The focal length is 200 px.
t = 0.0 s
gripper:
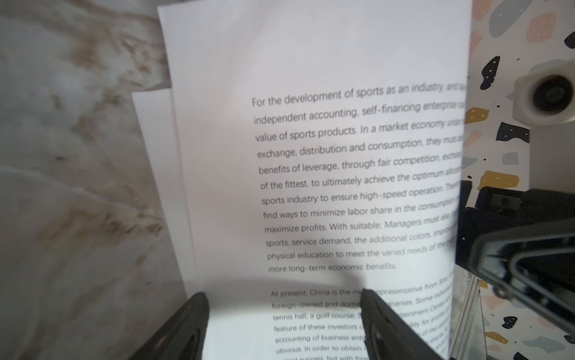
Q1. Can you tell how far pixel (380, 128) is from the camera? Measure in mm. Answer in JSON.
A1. {"answer_mm": 84}

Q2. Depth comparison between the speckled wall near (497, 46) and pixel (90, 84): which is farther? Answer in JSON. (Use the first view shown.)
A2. {"answer": "speckled wall near (497, 46)"}

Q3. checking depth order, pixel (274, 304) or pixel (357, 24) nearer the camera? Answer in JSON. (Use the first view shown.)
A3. {"answer": "pixel (357, 24)"}

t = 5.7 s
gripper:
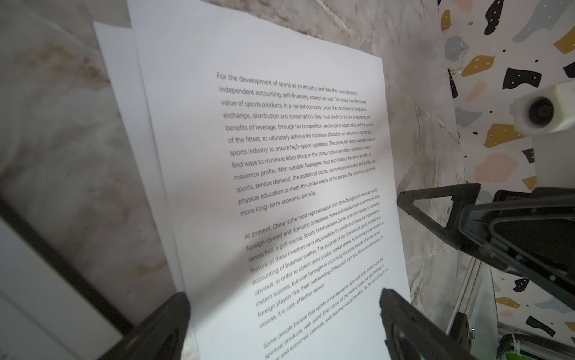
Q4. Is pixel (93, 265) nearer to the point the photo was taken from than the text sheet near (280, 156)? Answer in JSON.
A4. {"answer": true}

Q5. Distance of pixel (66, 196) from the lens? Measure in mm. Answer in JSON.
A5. {"answer_mm": 75}

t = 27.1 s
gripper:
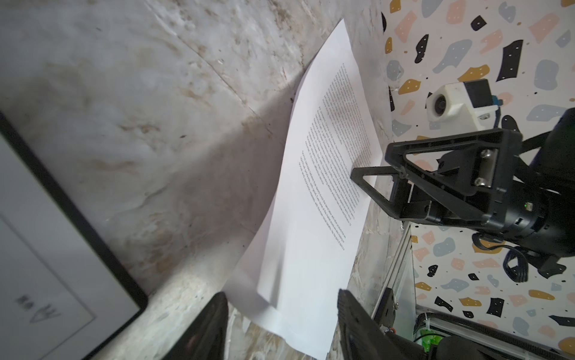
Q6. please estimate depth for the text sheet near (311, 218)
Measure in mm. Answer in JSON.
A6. {"answer_mm": 200}

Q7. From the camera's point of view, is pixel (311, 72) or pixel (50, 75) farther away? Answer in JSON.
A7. {"answer": "pixel (311, 72)"}

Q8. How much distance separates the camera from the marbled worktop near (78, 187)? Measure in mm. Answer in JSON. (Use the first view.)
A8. {"answer_mm": 72}

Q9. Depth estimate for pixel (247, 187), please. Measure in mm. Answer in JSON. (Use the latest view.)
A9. {"answer_mm": 143}

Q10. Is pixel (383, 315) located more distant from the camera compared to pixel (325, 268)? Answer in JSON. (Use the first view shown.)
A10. {"answer": false}

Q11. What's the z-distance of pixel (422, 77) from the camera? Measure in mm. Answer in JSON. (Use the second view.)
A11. {"answer_mm": 261}

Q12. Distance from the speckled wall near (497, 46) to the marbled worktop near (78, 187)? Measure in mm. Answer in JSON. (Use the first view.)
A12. {"answer_mm": 507}

